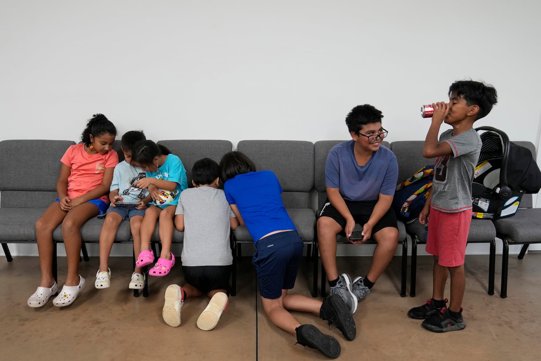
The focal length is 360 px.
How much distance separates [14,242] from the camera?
7.99 ft

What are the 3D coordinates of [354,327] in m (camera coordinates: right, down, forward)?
(0.42, 0.72, 1.78)

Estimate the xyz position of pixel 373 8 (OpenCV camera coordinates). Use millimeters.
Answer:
(773, -1293, 2708)

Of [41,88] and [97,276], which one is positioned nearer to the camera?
[97,276]

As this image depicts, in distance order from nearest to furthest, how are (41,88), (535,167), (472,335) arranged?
(472,335) < (535,167) < (41,88)

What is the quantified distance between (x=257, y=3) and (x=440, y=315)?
7.82 ft

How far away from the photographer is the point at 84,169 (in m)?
2.50

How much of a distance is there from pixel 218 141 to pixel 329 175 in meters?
0.89

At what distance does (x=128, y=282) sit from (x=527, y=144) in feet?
9.83

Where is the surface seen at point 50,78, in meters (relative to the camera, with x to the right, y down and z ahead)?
(-1.67, -0.77, 2.72)

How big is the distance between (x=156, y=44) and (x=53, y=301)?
6.13 ft

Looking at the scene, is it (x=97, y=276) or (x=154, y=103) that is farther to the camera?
(x=154, y=103)

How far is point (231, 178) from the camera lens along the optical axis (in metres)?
2.11

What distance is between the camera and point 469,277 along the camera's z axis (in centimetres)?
253

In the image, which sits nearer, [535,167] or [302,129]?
[535,167]

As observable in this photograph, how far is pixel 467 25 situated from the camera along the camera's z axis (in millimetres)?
2747

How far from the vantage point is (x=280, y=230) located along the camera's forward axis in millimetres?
1904

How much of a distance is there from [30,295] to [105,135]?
1.11 m

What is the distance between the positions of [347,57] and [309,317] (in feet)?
6.23

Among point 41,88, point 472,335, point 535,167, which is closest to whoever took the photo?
point 472,335

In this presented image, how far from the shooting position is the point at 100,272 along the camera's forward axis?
2.12 m

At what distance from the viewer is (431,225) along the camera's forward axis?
1945mm

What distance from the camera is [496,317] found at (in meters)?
2.01
